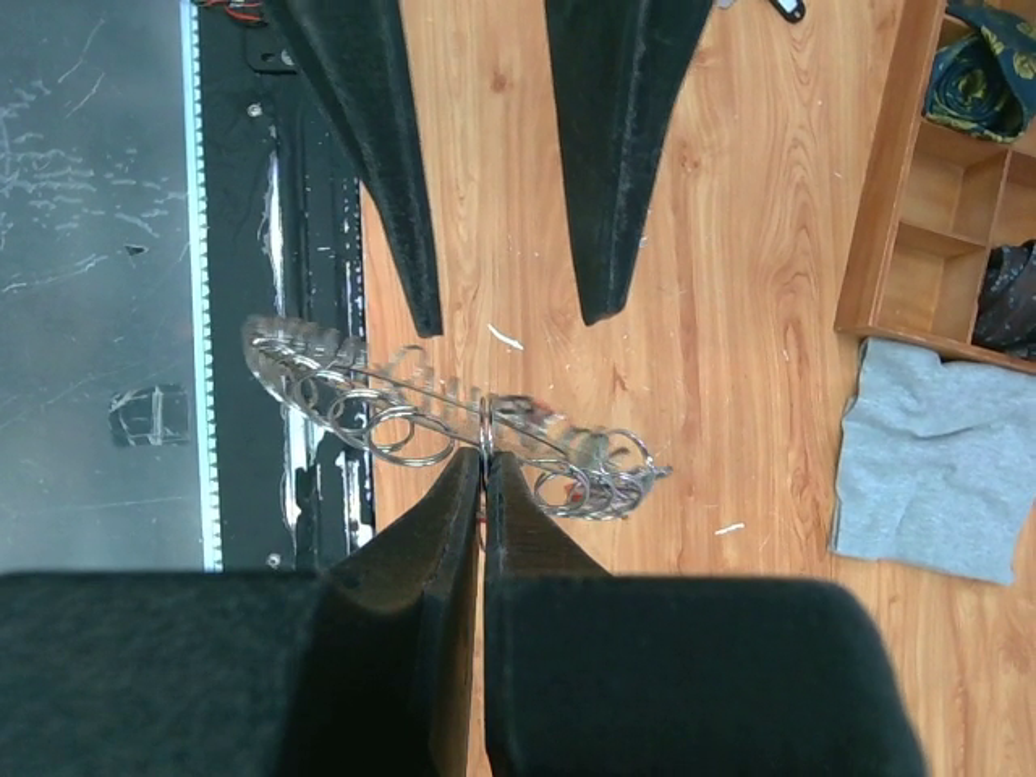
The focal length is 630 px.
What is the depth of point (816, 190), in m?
0.54
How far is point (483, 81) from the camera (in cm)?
51.2
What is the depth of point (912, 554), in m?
0.53
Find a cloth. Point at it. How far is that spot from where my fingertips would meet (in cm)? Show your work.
Where the fingertips would meet: pixel (485, 467), depth ≈ 14.9 cm
Cloth: pixel (936, 465), depth ≈ 52.7 cm
Forward = object depth - fingertip depth = 52.7 - 14.9 = 37.8 cm
Right of the fingertips ≈ 36.4 cm
Down from the fingertips ≈ 4.9 cm
Total distance = sqrt(forward^2 + right^2 + down^2) = sqrt(37.8^2 + 36.4^2 + 4.9^2) = 52.7 cm
